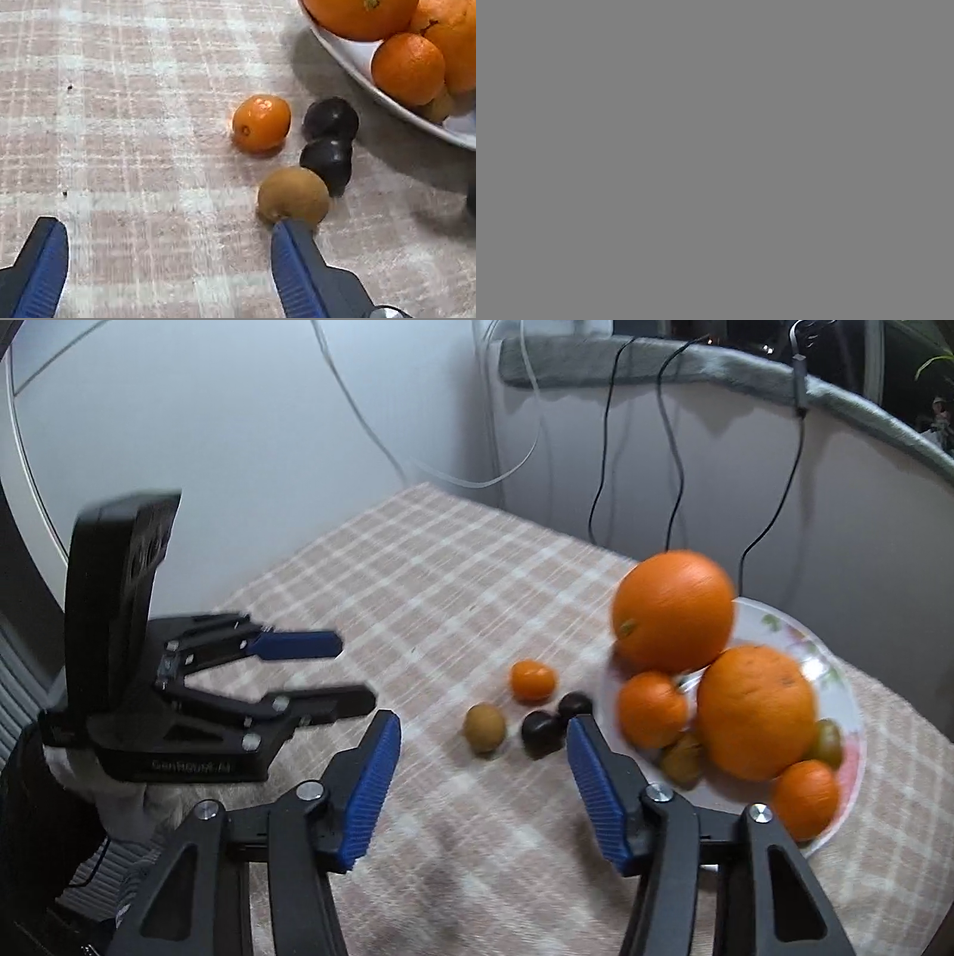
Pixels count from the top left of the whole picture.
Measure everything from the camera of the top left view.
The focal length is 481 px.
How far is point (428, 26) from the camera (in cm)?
22.4
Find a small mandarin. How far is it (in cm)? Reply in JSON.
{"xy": [259, 123], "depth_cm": 20.3}
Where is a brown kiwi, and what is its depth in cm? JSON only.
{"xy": [294, 196], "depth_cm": 17.2}
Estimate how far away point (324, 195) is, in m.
0.174
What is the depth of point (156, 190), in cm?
19.1
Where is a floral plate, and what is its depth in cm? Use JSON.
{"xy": [335, 51], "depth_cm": 22.0}
